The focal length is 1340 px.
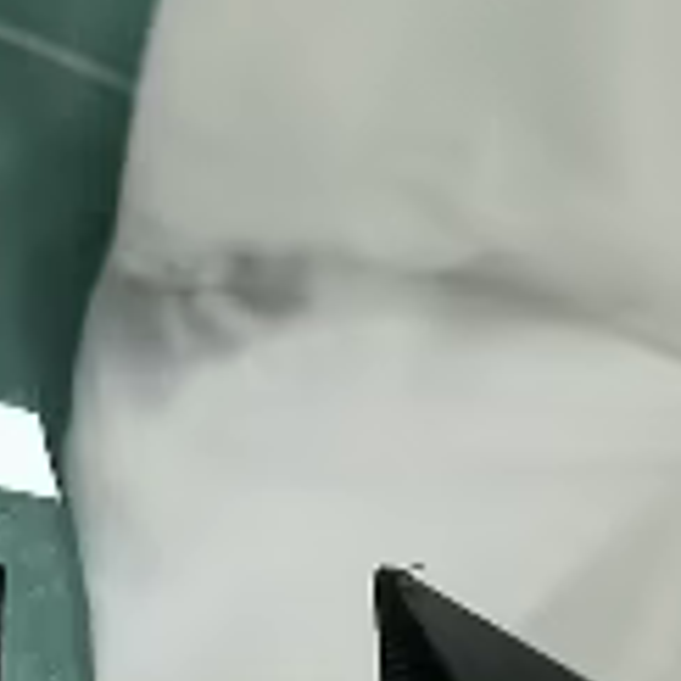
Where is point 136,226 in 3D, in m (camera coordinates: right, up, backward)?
(-0.023, 0.013, -0.154)

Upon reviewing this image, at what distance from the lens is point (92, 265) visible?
15.4cm

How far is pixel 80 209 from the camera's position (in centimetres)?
14.8

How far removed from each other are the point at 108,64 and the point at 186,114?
0.012 metres

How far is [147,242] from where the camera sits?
0.157 metres

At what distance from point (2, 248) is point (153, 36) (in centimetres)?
2.8

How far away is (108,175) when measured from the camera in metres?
0.148

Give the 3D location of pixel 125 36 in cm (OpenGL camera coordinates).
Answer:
(-2.2, 3.2, -13.9)

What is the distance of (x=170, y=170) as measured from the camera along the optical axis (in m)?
0.152

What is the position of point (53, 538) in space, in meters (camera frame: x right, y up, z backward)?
(-0.039, -0.027, -0.177)

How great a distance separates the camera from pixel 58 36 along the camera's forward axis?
0.135 m

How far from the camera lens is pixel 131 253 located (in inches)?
6.15

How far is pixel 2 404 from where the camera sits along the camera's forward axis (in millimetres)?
159

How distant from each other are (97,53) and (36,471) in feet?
0.187

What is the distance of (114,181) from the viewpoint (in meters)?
0.149
